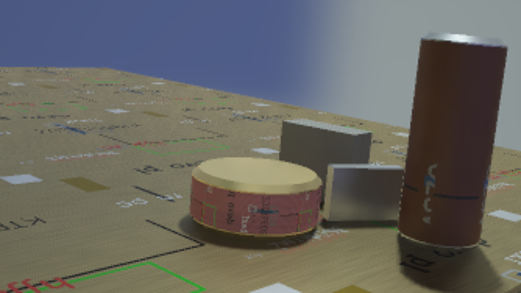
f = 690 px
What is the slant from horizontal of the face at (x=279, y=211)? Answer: 90 deg
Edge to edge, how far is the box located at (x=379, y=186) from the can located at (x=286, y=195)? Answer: 0.9 cm
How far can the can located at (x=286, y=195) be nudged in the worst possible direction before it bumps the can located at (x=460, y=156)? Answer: 5.2 cm
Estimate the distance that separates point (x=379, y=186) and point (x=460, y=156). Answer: 7.8 cm
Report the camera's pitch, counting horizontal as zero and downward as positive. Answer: 11 deg
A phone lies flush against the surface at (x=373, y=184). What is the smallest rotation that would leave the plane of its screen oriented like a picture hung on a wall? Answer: 0 deg
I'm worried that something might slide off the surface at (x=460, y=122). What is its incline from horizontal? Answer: 90 deg
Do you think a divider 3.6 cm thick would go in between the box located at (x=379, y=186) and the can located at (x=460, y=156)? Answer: no
